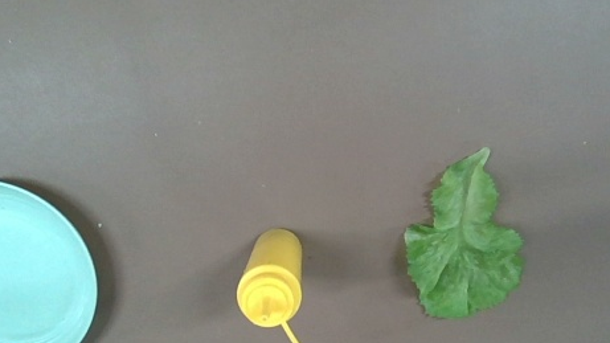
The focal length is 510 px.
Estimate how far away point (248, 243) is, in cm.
50.7
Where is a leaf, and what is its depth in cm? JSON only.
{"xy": [466, 265], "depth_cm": 50.9}
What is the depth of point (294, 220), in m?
0.50
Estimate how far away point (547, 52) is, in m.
0.47
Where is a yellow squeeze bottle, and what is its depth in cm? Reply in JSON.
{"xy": [269, 294], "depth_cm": 36.1}
